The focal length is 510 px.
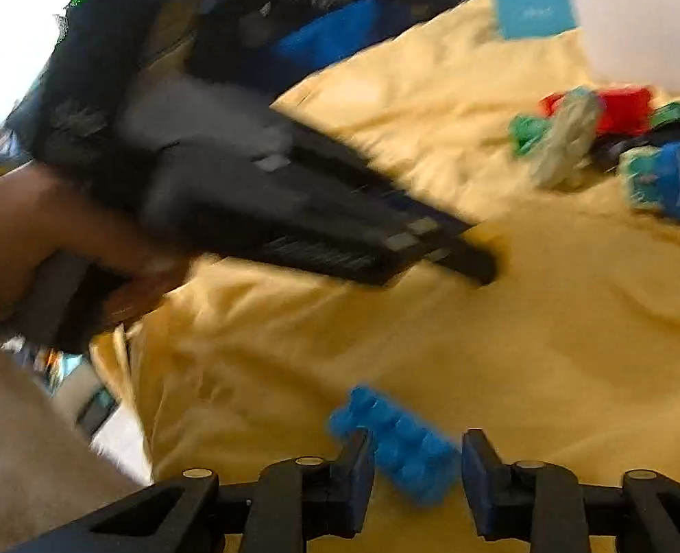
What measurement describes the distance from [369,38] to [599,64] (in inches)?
19.95

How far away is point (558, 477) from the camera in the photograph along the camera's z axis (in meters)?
0.084

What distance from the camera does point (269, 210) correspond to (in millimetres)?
153

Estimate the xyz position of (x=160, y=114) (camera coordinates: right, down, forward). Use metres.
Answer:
(-0.068, -0.061, 0.177)

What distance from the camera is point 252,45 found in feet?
2.668

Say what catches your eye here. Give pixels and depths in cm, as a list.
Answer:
- blue brick (399, 451): 16.1 cm

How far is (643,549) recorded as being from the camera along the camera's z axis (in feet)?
0.192

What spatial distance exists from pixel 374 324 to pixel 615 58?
0.855ft

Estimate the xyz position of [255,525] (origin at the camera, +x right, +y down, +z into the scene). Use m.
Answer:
(-0.014, 0.038, 0.071)

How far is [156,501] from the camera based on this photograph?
8.0 centimetres

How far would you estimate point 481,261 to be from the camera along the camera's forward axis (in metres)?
0.218

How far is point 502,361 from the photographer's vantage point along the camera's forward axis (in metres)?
0.200

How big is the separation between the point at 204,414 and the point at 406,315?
111mm

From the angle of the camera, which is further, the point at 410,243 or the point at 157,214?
the point at 410,243

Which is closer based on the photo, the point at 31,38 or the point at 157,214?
the point at 157,214

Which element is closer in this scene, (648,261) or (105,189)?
(105,189)

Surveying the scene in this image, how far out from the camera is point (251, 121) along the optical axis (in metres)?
0.209

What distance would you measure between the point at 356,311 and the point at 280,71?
0.669 metres
